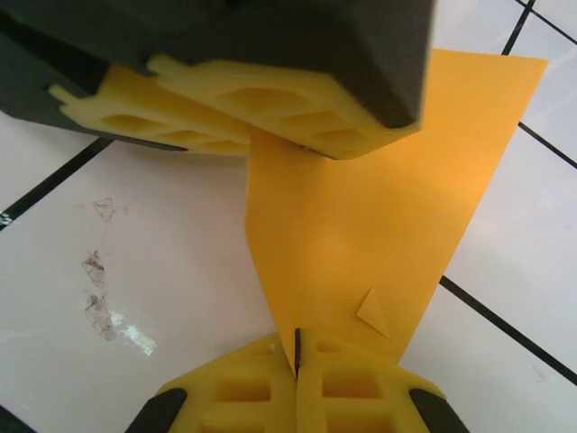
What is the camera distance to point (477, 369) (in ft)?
0.378

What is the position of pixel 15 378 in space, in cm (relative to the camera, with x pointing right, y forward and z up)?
(-6.3, 8.2, -3.7)

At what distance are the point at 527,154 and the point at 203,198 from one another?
14.9 centimetres

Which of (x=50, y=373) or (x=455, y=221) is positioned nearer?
(x=50, y=373)

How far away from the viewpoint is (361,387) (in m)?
0.070

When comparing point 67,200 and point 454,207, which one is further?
point 454,207

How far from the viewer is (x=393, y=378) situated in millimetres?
66

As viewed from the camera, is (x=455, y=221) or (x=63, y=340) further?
(x=455, y=221)

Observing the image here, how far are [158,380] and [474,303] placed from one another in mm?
105

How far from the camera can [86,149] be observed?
0.353 ft

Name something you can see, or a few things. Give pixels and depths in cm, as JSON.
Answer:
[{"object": "tiny triangular nick", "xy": [372, 312], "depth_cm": 11.0}]

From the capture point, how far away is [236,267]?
106 millimetres

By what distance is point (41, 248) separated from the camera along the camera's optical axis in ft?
0.308

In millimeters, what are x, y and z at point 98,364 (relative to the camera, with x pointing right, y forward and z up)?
(-47, 87, -36)

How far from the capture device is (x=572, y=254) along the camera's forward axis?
14.7 cm

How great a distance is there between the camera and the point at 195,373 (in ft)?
0.226

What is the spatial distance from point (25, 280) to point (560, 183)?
208mm
